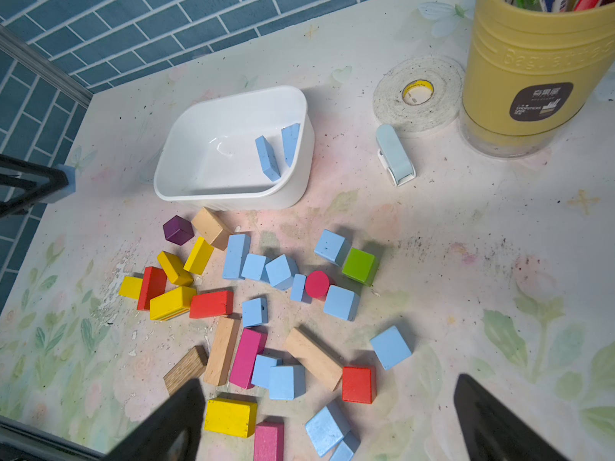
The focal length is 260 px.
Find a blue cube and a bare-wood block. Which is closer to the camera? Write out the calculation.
Blue cube: at (392, 349), depth ~ 25.3 cm
Bare-wood block: at (189, 368), depth ~ 33.8 cm
Compare the depths: 25.3 < 33.8
Answer: blue cube
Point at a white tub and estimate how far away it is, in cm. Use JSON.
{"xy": [210, 171], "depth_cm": 46.3}
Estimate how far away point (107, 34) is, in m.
0.591
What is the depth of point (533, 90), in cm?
21.6
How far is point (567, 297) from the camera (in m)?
0.245
